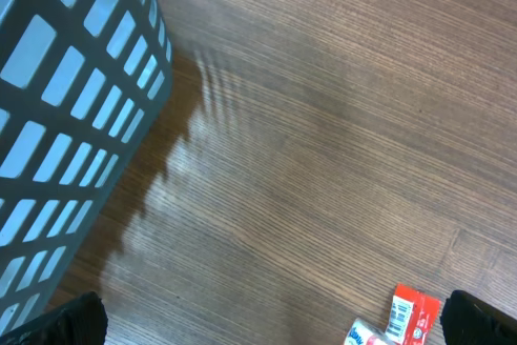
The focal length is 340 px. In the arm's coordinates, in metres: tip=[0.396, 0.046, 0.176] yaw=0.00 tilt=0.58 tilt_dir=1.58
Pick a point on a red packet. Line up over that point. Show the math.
Red packet: at (414, 313)
Where the gripper would land: (276, 260)
Error right in the picture ≈ 0.111 m
Error up in the picture ≈ -0.042 m
Picture right, in the arm's axes = (cos(yaw), sin(yaw)) = (cos(0.00), sin(0.00)) = (1.000, 0.000)
Picture up, in the arm's axes = (-sin(yaw), cos(yaw)) = (0.000, 1.000)
Move = error right · picture right + error up · picture up = 0.111 · (1.000, 0.000) + (-0.042) · (0.000, 1.000) = (0.111, -0.042) m
Goal = tip + move = (0.396, 0.046) + (0.111, -0.042) = (0.507, 0.004) m
Distance to move = √(0.111² + (-0.042)²) = 0.119 m
Lined up already (within 0.02 m)? 0.119 ≥ 0.02, so no
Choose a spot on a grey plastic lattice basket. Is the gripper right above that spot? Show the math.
Grey plastic lattice basket: at (55, 64)
Where the gripper would land: (276, 260)
Error right in the picture ≈ -0.091 m
Error up in the picture ≈ 0.090 m
Picture right, in the arm's axes = (cos(yaw), sin(yaw)) = (cos(0.00), sin(0.00)) = (1.000, 0.000)
Picture up, in the arm's axes = (-sin(yaw), cos(yaw)) = (0.000, 1.000)
Move = error right · picture right + error up · picture up = -0.091 · (1.000, 0.000) + 0.090 · (0.000, 1.000) = (-0.091, 0.090) m
Goal = tip + move = (0.396, 0.046) + (-0.091, 0.090) = (0.305, 0.136) m
Distance to move = √((-0.091)² + 0.090²) = 0.128 m
Lined up (within 0.02 m)? 0.128 ≥ 0.02, so no
